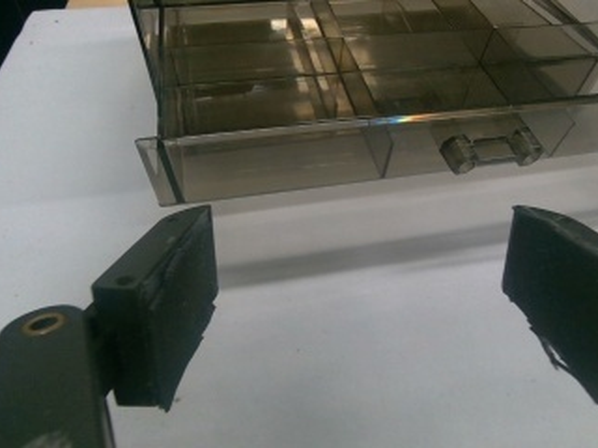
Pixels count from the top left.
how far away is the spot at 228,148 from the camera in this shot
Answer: approximately 12.8 cm
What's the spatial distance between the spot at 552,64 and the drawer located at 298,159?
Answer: approximately 15.6 cm
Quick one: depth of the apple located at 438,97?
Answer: not in frame
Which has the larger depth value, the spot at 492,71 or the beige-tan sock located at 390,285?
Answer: no beige-tan sock in view
